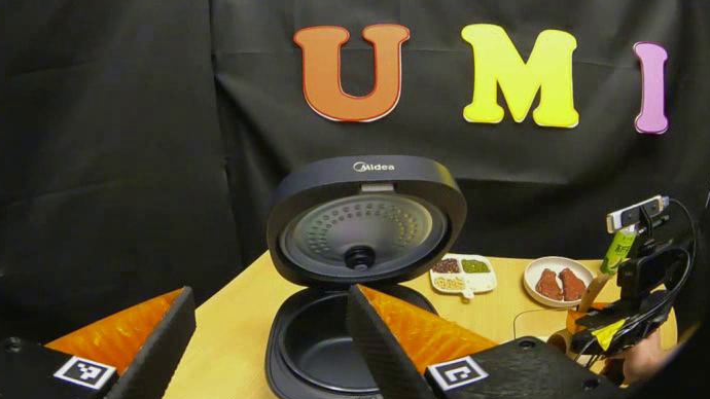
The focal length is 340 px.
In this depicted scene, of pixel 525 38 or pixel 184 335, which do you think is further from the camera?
pixel 525 38

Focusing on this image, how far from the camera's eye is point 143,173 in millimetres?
731

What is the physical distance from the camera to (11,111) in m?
0.380

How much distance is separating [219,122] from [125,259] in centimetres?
54.9

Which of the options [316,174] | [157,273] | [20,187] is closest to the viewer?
[316,174]

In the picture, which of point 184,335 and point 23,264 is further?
point 23,264

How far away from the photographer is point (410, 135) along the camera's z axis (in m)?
0.831

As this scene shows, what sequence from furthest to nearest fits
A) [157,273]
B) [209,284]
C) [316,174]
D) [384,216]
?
[209,284], [157,273], [384,216], [316,174]

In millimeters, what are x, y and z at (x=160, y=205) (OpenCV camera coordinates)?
(-536, 34, 800)

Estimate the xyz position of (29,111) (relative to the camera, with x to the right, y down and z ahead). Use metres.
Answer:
(-0.691, -0.187, 0.419)

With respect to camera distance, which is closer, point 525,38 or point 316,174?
point 316,174

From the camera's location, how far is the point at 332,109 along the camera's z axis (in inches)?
33.16

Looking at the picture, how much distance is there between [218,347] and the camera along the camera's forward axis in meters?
0.464

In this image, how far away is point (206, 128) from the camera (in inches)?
33.99

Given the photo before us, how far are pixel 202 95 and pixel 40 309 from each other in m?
0.860

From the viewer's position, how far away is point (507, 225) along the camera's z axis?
85.0cm

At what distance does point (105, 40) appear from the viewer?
0.519 metres

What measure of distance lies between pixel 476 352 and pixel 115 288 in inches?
38.58

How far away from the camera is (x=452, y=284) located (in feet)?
2.137

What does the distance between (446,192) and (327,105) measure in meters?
0.623

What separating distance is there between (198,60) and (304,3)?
0.356 m

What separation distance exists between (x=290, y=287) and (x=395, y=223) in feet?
1.187

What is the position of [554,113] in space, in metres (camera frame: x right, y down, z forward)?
(0.532, -0.218, 0.716)
